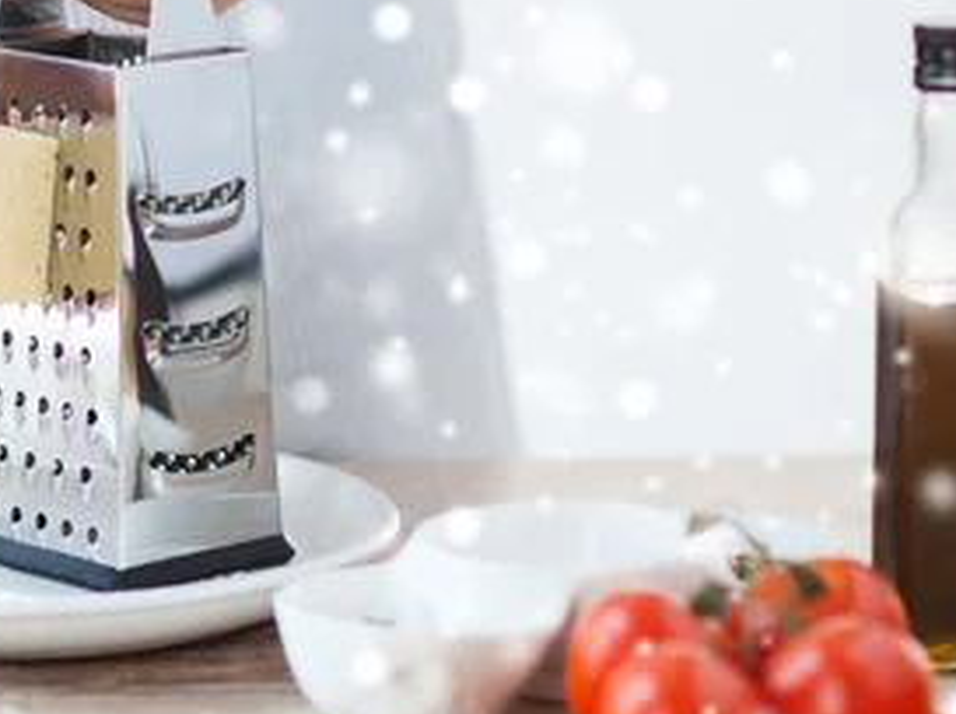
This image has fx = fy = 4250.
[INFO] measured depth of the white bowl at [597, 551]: 1.5 metres.
